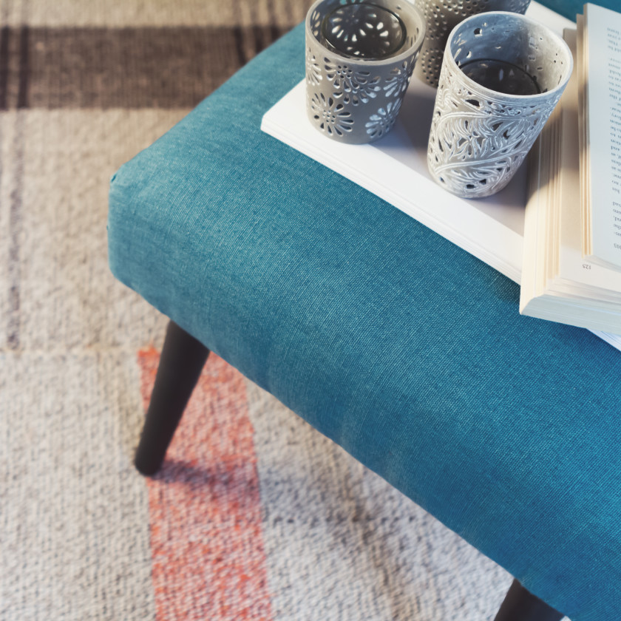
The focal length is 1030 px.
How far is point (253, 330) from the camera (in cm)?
63.3
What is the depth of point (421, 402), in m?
0.590
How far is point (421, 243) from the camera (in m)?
0.626
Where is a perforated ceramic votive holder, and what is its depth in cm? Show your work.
Position in the image: (494, 100)
Opposite edges: (454, 194), (528, 18)
Apparent size = √((528 - 454)² + (194 - 18)²) = 191 px
Actual size ≈ 11.2 cm
Depth = focal length × actual size / apparent size = 1030 × 11.2 / 191 = 60.4 cm
